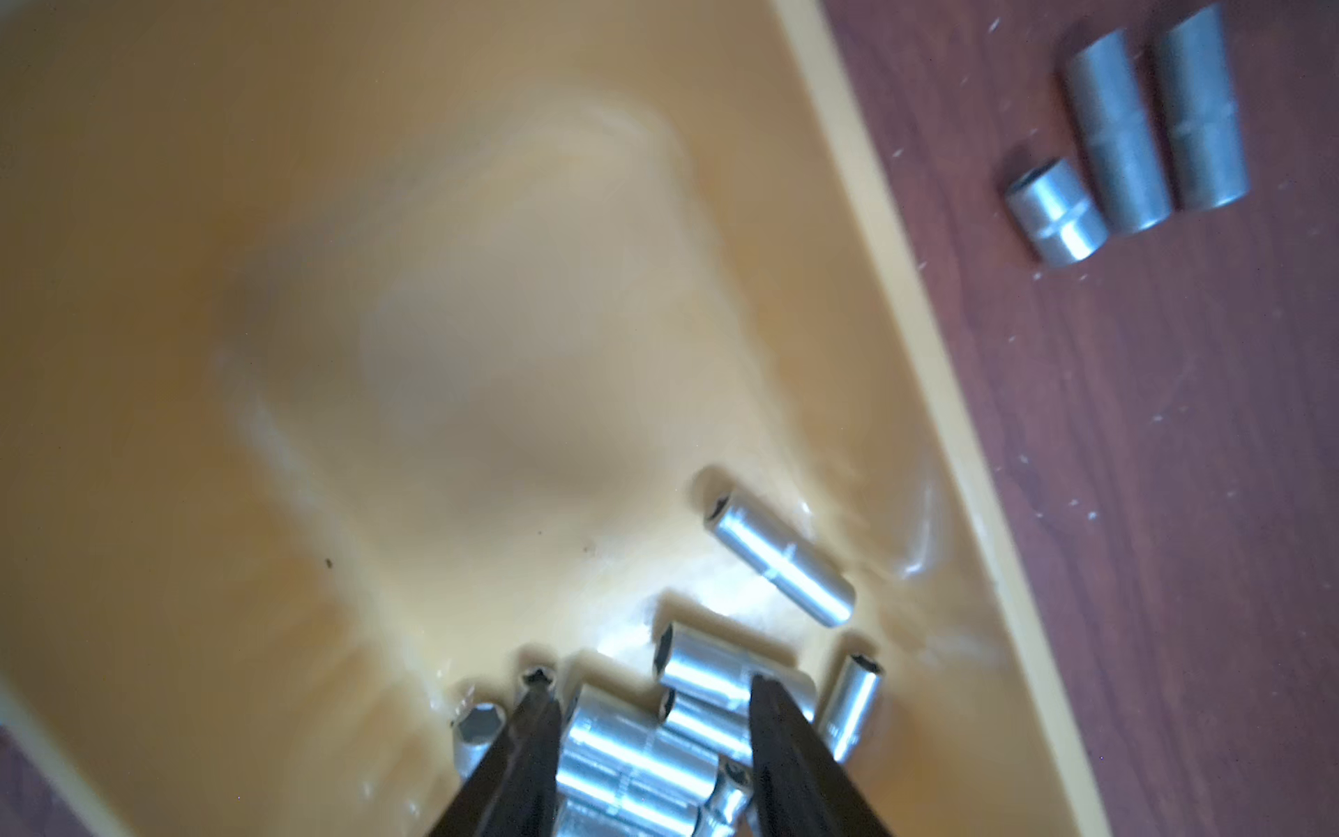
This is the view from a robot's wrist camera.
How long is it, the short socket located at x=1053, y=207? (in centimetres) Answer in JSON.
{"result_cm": 2.7}
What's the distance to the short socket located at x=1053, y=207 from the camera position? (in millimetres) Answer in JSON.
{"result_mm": 123}
